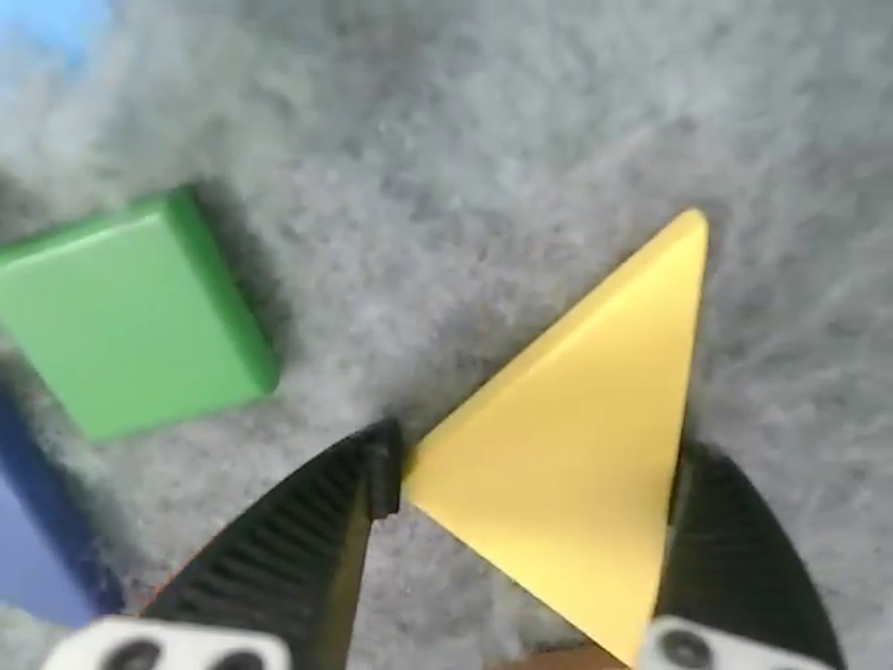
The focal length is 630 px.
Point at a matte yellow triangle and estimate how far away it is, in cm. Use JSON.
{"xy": [547, 473], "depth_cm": 11.4}
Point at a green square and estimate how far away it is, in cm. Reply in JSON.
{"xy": [122, 306], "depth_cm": 10.2}
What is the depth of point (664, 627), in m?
0.075
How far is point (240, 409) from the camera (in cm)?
11.6
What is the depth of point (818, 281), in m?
0.102
